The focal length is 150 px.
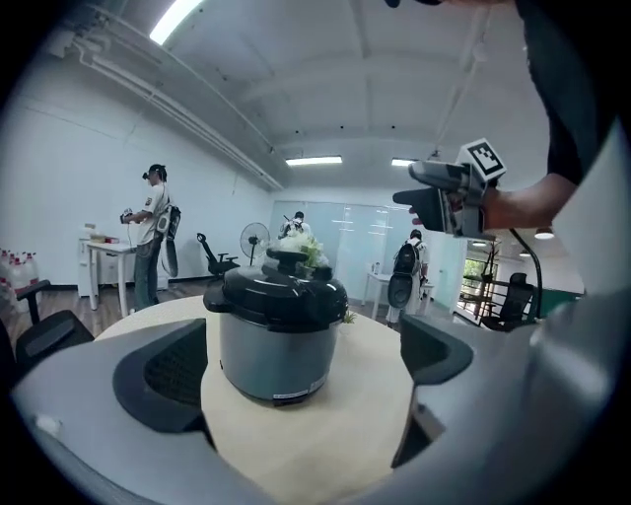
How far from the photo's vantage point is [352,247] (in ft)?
12.589

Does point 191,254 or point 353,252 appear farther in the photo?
point 353,252

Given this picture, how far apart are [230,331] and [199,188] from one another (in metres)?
3.355

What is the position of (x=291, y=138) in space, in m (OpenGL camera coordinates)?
(-0.524, 2.832, -3.206)

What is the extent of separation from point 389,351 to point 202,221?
3.485 metres

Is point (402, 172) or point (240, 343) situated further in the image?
point (402, 172)

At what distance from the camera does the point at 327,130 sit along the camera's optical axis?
2.907m

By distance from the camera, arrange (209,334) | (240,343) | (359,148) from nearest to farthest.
(240,343), (209,334), (359,148)

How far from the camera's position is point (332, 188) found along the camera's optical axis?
4068 mm

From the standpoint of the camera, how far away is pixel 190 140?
76.06 inches

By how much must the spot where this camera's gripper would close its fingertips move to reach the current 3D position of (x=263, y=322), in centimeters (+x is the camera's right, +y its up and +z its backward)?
(-7.3, -4.2, -7.3)

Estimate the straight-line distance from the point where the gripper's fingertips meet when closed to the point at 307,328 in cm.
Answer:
10.0

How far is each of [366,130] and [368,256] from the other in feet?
9.876

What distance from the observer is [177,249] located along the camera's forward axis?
219.8cm

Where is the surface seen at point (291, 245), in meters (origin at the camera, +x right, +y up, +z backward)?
(-0.061, 0.017, -0.430)

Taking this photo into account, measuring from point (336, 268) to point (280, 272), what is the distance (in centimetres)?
376.9

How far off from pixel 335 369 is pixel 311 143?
401.6cm

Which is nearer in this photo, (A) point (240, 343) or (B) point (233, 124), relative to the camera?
(A) point (240, 343)

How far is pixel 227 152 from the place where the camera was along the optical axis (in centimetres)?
245.9

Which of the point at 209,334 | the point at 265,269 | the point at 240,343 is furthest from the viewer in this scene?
the point at 209,334

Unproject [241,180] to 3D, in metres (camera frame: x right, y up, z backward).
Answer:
(-1.835, 1.806, -3.422)

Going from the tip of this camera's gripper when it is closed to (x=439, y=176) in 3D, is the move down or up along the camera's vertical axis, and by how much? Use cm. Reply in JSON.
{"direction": "up", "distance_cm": 14.9}

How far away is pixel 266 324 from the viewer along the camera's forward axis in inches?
7.14

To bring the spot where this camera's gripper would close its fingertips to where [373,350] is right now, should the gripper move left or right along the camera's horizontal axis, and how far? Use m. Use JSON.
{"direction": "right", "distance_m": 0.197}

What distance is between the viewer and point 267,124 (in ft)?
9.309

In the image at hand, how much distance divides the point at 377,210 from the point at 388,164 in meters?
1.404

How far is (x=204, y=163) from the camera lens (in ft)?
7.783
